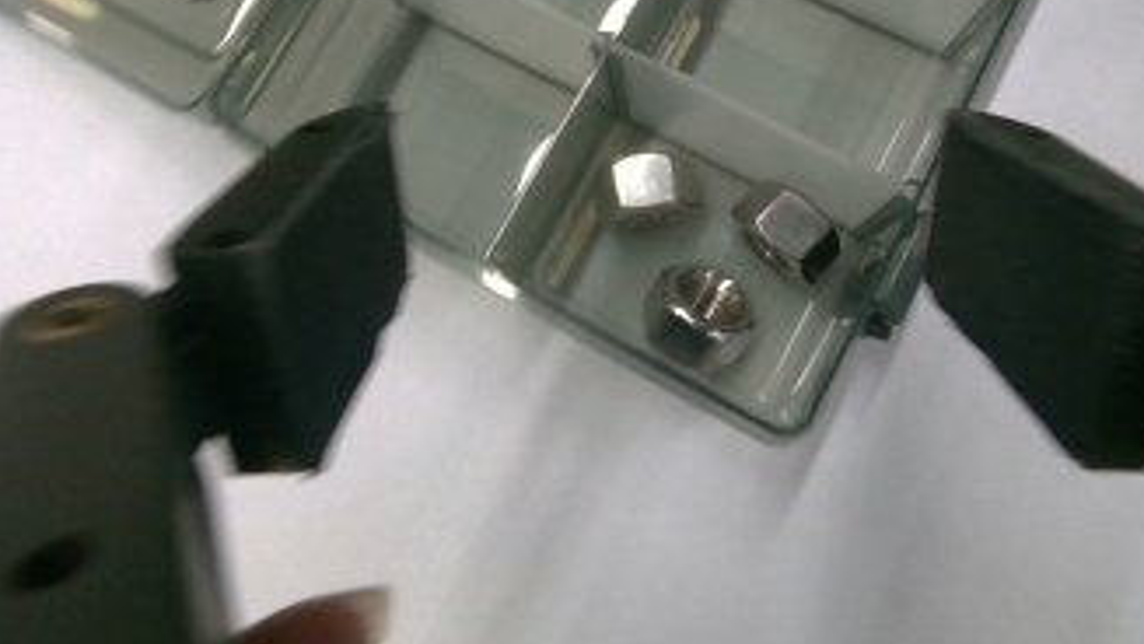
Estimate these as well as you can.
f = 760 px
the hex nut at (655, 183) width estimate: 0.020 meters
